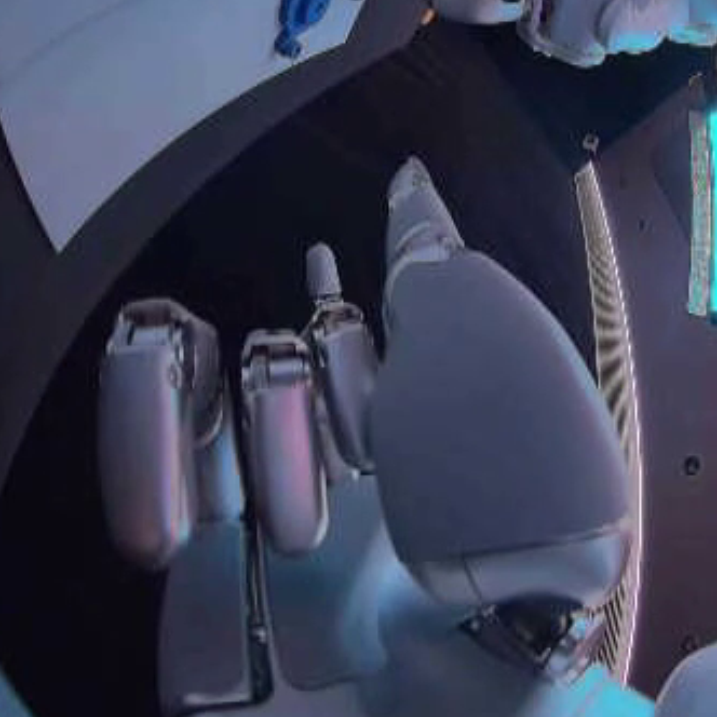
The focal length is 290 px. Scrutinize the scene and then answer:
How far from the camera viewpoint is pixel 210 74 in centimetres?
16.8

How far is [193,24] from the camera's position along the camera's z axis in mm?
119

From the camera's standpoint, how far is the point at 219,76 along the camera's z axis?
0.179m

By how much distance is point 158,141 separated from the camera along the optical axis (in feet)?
0.562

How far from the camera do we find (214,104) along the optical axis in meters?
0.201

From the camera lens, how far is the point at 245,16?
14.8cm

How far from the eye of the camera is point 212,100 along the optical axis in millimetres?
194
